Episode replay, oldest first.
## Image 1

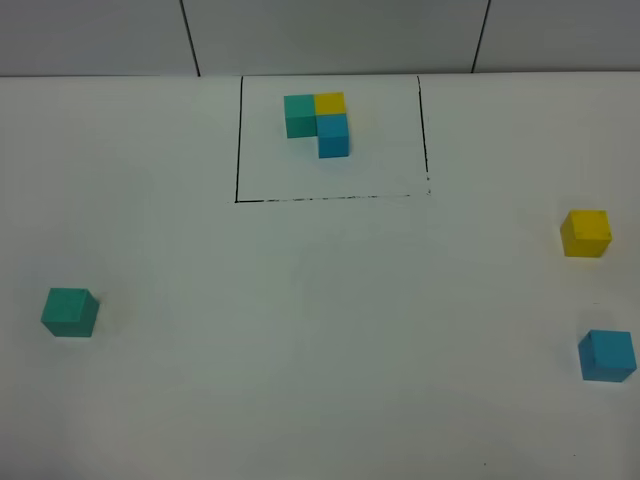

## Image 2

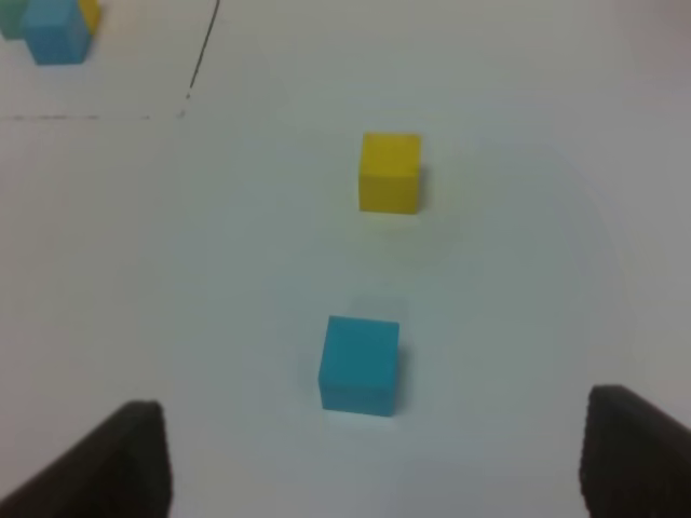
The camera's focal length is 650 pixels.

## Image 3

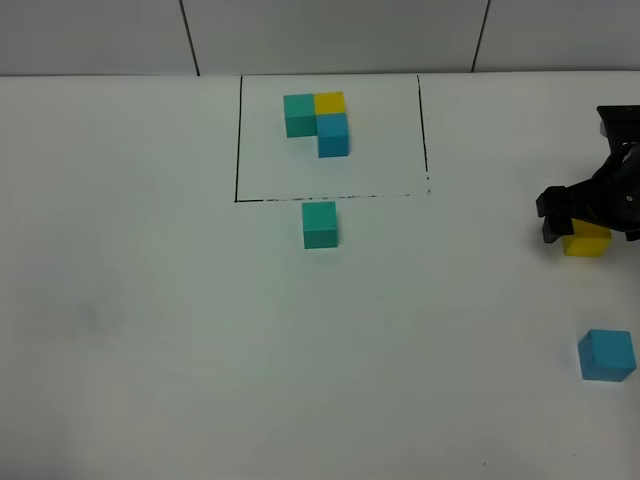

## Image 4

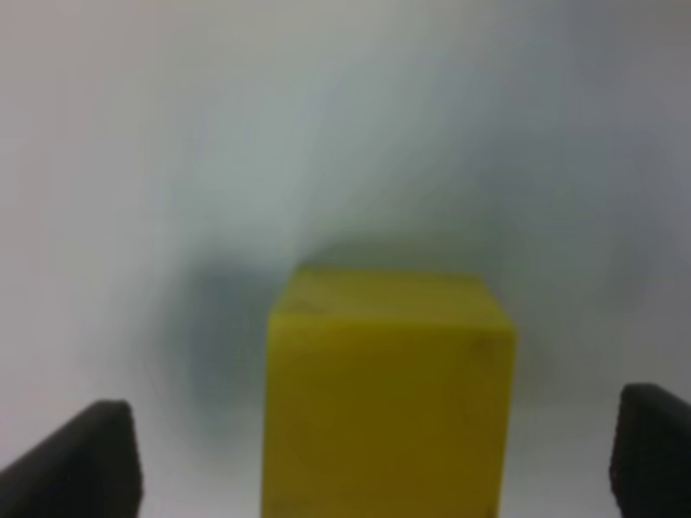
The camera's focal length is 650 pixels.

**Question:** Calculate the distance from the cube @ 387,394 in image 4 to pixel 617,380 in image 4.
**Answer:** Roughly 2.5 in.

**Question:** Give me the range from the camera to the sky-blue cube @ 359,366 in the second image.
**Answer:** Roughly 13.4 in.

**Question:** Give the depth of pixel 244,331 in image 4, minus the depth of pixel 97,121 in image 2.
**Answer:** -14.9 in.

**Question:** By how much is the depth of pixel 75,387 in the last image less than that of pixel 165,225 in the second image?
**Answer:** 12.1 in.

